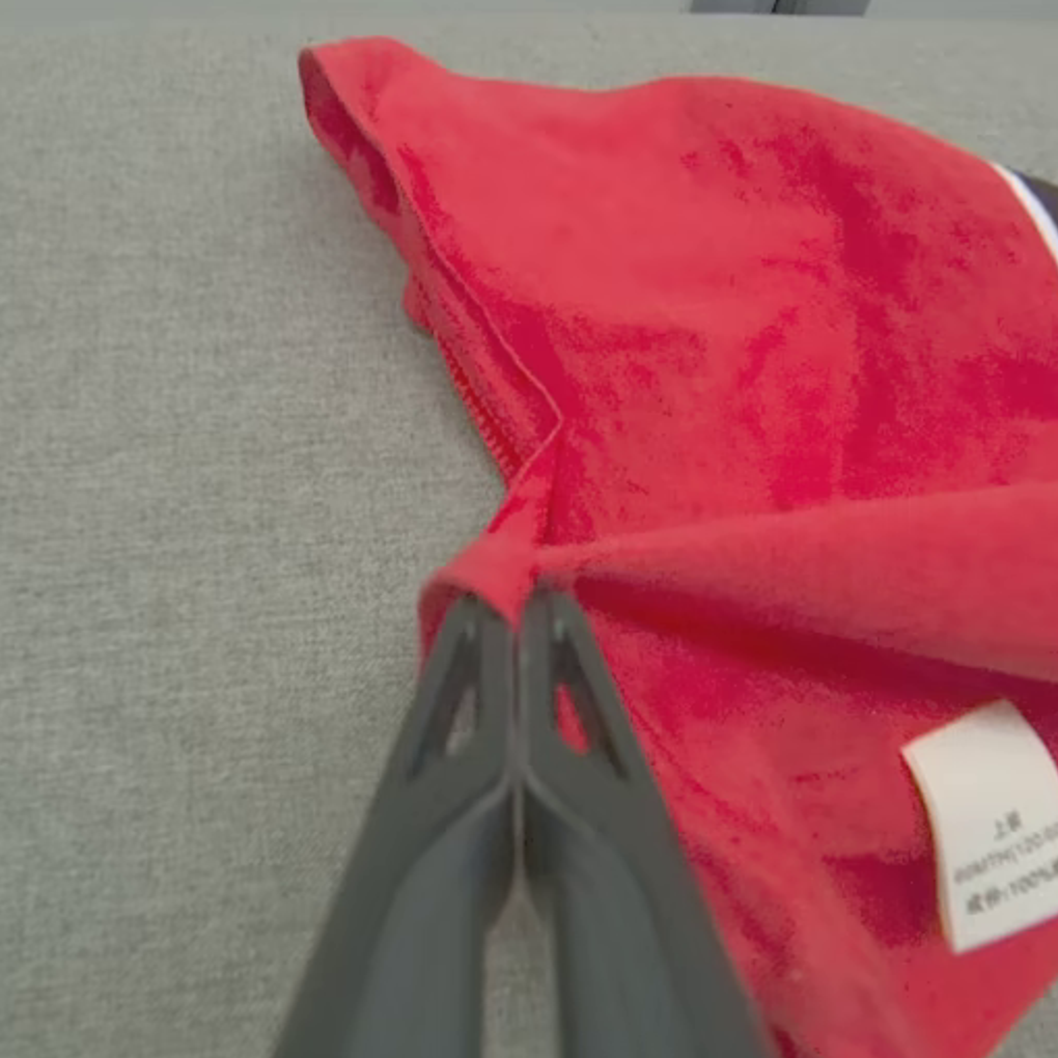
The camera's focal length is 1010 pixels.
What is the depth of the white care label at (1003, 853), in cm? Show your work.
Actual span ≈ 3.1 cm
Edge pixels: (956, 722), (1030, 927)
Span in pixels = √((1030 - 956)² + (927 - 722)²) = 218 px
Depth = focal length · actual span / span in pixels = 1010 · 3.1 / 218 = 14.4 cm
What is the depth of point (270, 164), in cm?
26.3
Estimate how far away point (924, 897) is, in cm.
16.1
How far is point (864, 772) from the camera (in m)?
0.15
